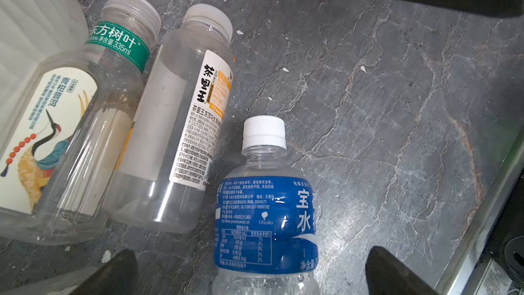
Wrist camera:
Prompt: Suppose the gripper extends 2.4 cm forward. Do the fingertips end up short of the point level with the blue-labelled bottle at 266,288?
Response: No.

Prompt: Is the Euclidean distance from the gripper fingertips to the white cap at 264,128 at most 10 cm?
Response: Yes.

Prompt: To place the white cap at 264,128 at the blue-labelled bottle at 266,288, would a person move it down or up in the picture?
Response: Down.

